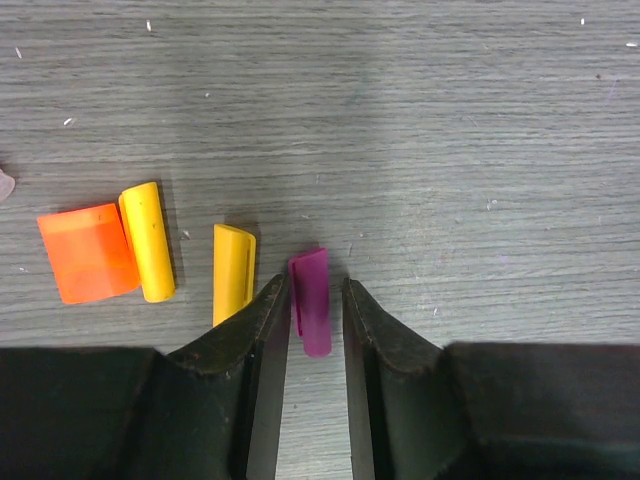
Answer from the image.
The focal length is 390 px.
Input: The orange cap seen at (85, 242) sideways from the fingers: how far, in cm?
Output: left: 7.6 cm
